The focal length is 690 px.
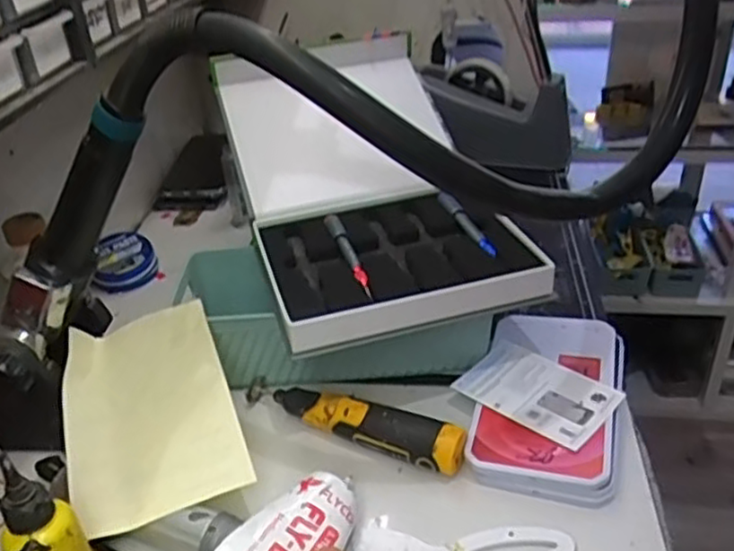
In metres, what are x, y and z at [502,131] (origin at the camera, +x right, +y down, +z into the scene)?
(0.173, -0.183, 0.876)

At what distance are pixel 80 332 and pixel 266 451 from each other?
156mm

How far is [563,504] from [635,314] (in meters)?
1.12

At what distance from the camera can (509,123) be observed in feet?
2.86

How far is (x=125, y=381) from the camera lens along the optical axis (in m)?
0.47

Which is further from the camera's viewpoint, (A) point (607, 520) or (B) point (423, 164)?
(A) point (607, 520)

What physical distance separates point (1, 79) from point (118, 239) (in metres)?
0.32

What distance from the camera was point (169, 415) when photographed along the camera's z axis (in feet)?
1.46

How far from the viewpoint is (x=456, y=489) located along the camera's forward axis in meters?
0.45

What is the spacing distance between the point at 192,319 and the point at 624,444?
1.005 ft

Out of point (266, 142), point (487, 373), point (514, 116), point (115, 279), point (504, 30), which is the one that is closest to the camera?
point (487, 373)

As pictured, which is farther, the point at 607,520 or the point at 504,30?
the point at 504,30

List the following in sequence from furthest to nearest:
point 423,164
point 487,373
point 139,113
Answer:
point 487,373
point 139,113
point 423,164

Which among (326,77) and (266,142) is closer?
(326,77)

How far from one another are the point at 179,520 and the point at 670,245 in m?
1.43

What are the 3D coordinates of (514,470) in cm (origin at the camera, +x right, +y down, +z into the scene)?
(9.2, 12.2, 43.2)

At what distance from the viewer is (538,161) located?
0.88 meters

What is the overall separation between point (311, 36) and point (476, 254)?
736 millimetres

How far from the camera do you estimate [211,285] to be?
0.57m

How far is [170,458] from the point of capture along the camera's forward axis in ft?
1.40

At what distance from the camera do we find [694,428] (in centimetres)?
152.3

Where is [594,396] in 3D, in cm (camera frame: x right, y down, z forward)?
(15.6, 8.3, 47.4)

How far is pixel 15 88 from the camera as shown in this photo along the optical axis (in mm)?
393
